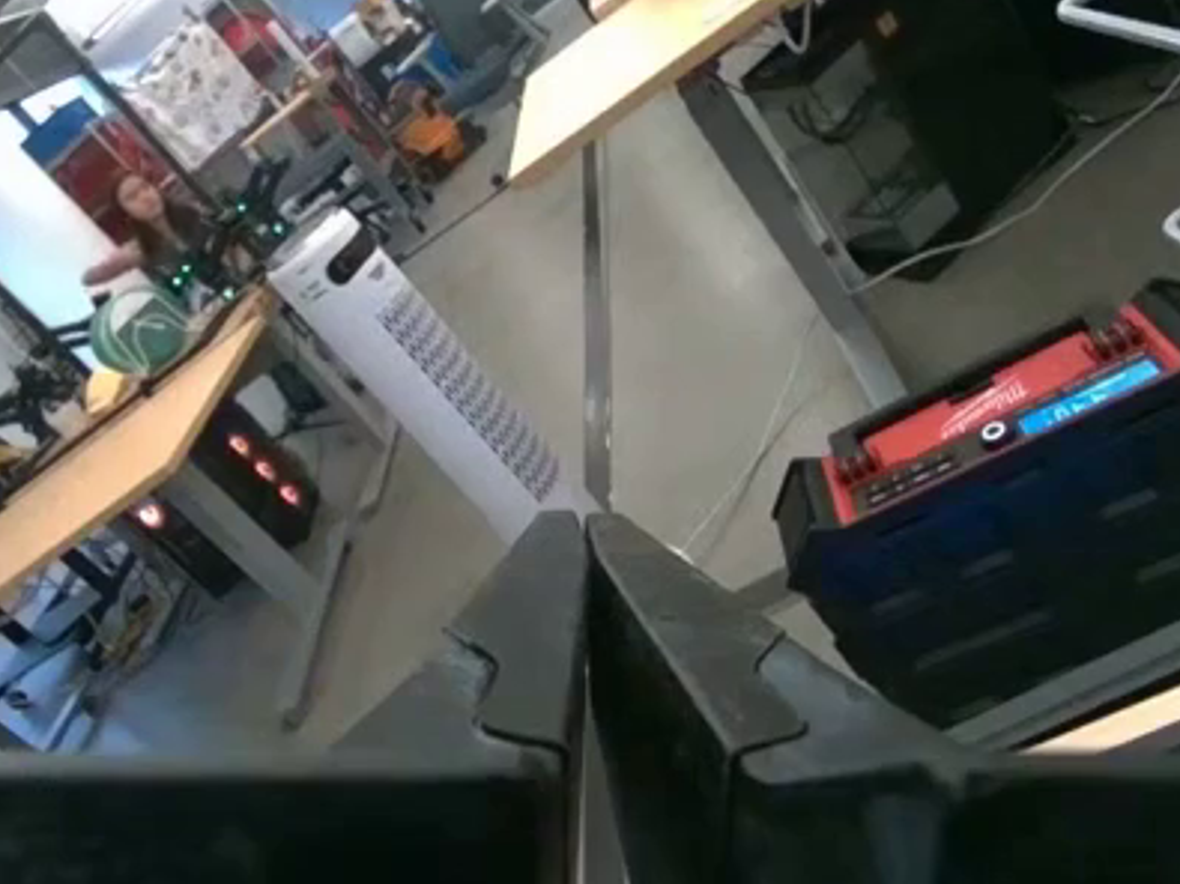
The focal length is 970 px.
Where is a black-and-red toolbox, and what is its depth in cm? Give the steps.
Pixel: (1100, 482)
Opposite edges: (996, 353), (1129, 640)
Span in pixels = √((1129 − 996)² + (640 − 353)²) = 316 px
Physical span ≈ 34.1 cm
Depth = focal length × physical span ÷ span in pixels = 970 × 34.1 ÷ 316 = 104.7 cm
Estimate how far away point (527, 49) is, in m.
4.346
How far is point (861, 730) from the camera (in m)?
0.060
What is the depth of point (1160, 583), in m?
1.024
